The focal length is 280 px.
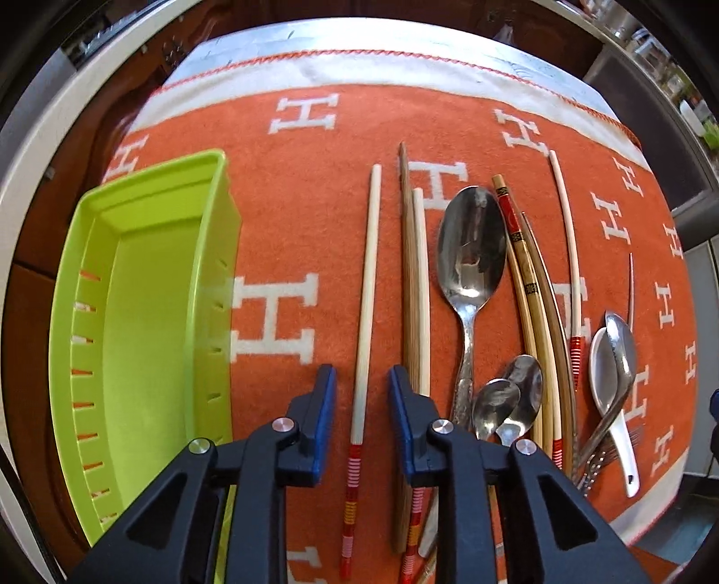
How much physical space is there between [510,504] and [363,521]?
0.092m

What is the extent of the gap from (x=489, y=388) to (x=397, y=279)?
7.1 cm

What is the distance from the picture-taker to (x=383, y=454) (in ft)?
0.395

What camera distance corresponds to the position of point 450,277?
128 mm

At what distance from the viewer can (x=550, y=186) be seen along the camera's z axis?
156mm

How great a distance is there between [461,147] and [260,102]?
0.518 feet

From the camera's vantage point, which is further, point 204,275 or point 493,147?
point 493,147

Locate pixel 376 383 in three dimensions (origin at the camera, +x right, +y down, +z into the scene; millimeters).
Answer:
(9, 37, 128)

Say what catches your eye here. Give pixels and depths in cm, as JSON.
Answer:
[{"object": "large steel spoon", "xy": [472, 261], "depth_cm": 12.3}, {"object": "lime green utensil tray", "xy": [148, 315], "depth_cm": 12.9}]

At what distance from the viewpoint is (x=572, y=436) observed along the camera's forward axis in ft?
0.364

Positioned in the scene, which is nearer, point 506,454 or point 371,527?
point 506,454

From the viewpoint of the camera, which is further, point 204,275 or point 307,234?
point 307,234

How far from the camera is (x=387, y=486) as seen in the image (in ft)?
0.383

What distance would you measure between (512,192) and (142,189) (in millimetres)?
227

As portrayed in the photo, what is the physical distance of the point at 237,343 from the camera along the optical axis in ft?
0.428

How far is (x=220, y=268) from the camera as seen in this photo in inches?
4.59

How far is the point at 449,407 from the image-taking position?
0.126 meters

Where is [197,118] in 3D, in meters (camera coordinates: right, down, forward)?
(-0.136, -0.158, 0.164)
